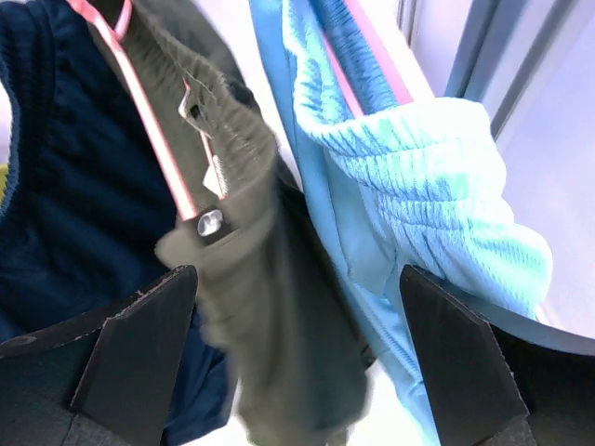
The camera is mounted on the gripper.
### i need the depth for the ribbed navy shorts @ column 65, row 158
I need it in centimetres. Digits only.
27.4

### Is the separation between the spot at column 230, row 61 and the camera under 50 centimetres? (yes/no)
yes

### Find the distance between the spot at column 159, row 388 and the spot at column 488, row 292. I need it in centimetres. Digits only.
10.3

